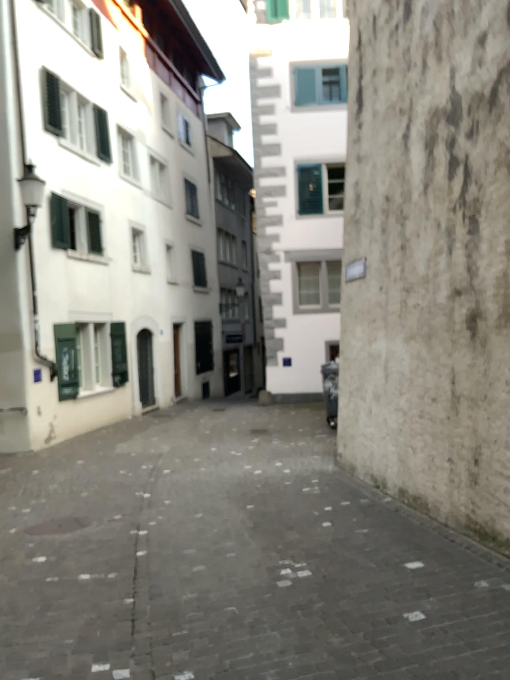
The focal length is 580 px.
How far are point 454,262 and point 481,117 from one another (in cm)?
108

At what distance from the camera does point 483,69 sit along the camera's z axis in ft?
13.7

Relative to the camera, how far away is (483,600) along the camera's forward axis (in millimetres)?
3299

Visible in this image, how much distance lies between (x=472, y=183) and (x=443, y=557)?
2714 mm

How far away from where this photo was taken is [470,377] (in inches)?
172

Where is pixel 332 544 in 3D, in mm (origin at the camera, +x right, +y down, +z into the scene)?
(612, 1659, 4500)

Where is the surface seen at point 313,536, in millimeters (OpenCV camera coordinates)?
(491, 1682, 4742)

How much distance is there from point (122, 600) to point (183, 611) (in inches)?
19.8

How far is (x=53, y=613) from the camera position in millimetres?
3582

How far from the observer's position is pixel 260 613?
3363 millimetres

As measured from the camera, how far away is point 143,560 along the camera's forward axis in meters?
4.58

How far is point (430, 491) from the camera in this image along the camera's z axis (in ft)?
15.9

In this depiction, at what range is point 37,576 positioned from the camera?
14.3 feet

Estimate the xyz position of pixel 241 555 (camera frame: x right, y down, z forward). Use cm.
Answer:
(-9, 173, 447)

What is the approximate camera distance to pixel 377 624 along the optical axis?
10.2 ft
